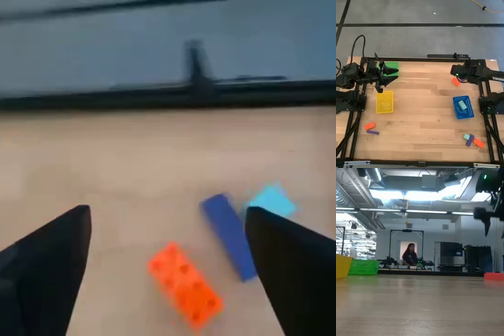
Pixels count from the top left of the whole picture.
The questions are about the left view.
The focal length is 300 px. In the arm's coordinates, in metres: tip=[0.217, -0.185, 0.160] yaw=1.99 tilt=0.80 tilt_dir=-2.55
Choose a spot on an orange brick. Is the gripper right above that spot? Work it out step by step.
Orange brick: at (187, 284)
Going straight down, the gripper lands at: (190, 265)
Offset right in the picture ≈ -0.003 m
Offset up in the picture ≈ -0.015 m
Picture right, in the arm's axes = (cos(yaw), sin(yaw)) = (cos(1.99), sin(1.99)) = (-0.407, 0.913)
Picture up, in the arm's axes = (-sin(yaw), cos(yaw)) = (-0.913, -0.407)
Move = offset right × picture right + offset up × picture up = -0.003 × (-0.407, 0.913) + (-0.015) × (-0.913, -0.407) = (0.015, 0.003) m
Target = tip + move = (0.217, -0.185) + (0.015, 0.003) = (0.232, -0.182) m
Length of the move = √(0.015² + 0.003²) = 0.015 m
Lined up (within 0.02 m)? 0.015 < 0.02, so yes
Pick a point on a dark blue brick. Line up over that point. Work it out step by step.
Dark blue brick: at (229, 235)
Going straight down, the gripper lands at: (190, 265)
Offset right in the picture ≈ 0.035 m
Offset up in the picture ≈ 0.024 m
Picture right, in the arm's axes = (cos(yaw), sin(yaw)) = (cos(1.99), sin(1.99)) = (-0.407, 0.913)
Picture up, in the arm's axes = (-sin(yaw), cos(yaw)) = (-0.913, -0.407)
Move = offset right × picture right + offset up × picture up = 0.035 × (-0.407, 0.913) + 0.024 × (-0.913, -0.407) = (-0.036, 0.022) m
Target = tip + move = (0.217, -0.185) + (-0.036, 0.022) = (0.181, -0.163) m
Length of the move = √((-0.036)² + 0.022²) = 0.042 m
Lined up before moving (within 0.02 m)? 0.042 ≥ 0.02, so no
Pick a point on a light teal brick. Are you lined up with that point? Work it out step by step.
Light teal brick: at (272, 200)
Going straight down, the gripper lands at: (190, 265)
Offset right in the picture ≈ 0.074 m
Offset up in the picture ≈ 0.053 m
Picture right, in the arm's axes = (cos(yaw), sin(yaw)) = (cos(1.99), sin(1.99)) = (-0.407, 0.913)
Picture up, in the arm's axes = (-sin(yaw), cos(yaw)) = (-0.913, -0.407)
Move = offset right × picture right + offset up × picture up = 0.074 × (-0.407, 0.913) + 0.053 × (-0.913, -0.407) = (-0.079, 0.046) m
Target = tip + move = (0.217, -0.185) + (-0.079, 0.046) = (0.138, -0.139) m
Length of the move = √((-0.079)² + 0.046²) = 0.091 m
Lined up (within 0.02 m)? 0.091 ≥ 0.02, so no
